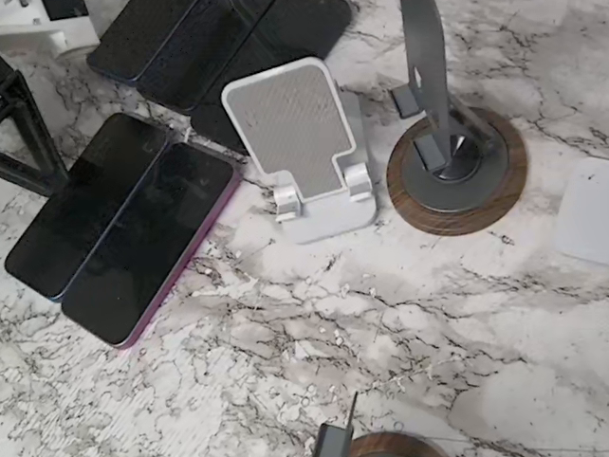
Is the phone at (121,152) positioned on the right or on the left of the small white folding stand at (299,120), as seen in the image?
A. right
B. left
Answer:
B.
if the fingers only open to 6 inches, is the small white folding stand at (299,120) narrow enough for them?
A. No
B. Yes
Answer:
B.
